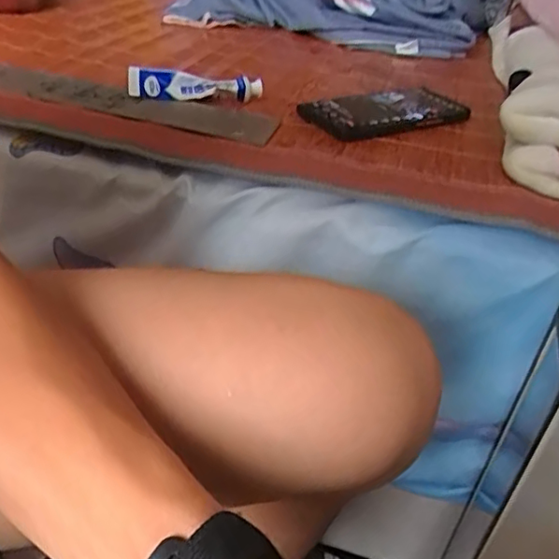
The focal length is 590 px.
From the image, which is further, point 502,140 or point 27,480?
point 502,140

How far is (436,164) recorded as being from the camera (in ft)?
1.665

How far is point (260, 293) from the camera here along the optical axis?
31.4 cm

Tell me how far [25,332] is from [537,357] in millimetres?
351

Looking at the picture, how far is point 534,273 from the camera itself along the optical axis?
41.7 centimetres

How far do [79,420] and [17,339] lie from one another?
0.050 meters

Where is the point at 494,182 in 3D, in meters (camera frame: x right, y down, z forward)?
(0.174, -0.078, 0.478)

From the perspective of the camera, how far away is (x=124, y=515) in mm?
203

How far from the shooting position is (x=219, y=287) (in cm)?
32.1

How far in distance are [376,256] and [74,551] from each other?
29.9 centimetres

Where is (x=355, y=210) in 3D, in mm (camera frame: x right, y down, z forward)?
(58, -52, 448)

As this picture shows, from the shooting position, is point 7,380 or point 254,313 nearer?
point 7,380

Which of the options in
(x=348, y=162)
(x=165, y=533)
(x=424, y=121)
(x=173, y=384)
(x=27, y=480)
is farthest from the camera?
(x=424, y=121)

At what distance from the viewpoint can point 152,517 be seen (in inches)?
7.83

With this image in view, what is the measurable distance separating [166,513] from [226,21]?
30.87 inches

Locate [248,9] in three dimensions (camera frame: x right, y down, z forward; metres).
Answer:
(-0.046, -0.395, 0.864)

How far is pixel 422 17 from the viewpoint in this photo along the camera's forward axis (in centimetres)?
80.6

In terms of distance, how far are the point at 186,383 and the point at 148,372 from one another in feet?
0.071

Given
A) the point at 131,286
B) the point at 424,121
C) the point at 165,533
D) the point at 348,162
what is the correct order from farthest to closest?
1. the point at 424,121
2. the point at 348,162
3. the point at 131,286
4. the point at 165,533

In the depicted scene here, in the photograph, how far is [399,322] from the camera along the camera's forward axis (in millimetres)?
307

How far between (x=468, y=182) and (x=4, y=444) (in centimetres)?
38.4

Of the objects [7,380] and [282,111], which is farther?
[282,111]

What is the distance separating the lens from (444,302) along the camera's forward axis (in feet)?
1.440
